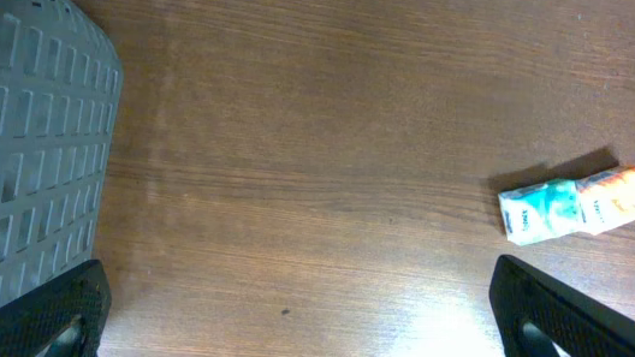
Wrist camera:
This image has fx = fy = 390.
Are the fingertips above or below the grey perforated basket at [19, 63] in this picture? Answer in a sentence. In the picture, the fingertips are below the grey perforated basket at [19, 63].
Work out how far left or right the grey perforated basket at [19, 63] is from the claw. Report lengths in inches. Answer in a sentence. The side offset from the fingertips to the grey perforated basket at [19, 63] works out to 6.1 inches left.
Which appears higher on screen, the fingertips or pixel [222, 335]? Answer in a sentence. In the frame, the fingertips appear higher than pixel [222, 335].
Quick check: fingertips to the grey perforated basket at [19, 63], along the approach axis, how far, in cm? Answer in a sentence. Looking down the gripper's axis, the fingertips are behind the grey perforated basket at [19, 63] by 13.8 centimeters.
